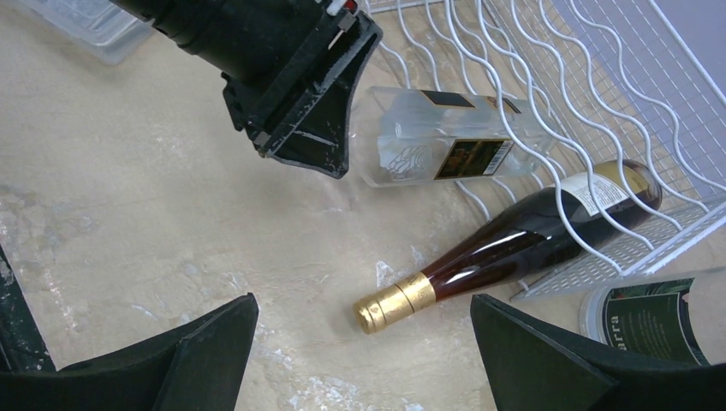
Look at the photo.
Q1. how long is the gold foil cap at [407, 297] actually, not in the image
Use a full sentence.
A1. Based on the photo, the length of the gold foil cap at [407, 297] is estimated at 65 mm.

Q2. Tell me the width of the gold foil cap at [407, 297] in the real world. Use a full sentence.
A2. Edge to edge, the gold foil cap at [407, 297] spans 26 mm.

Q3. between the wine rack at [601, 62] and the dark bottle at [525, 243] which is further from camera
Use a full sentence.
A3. Of the wine rack at [601, 62] and the dark bottle at [525, 243], the more distant from the viewpoint is the wine rack.

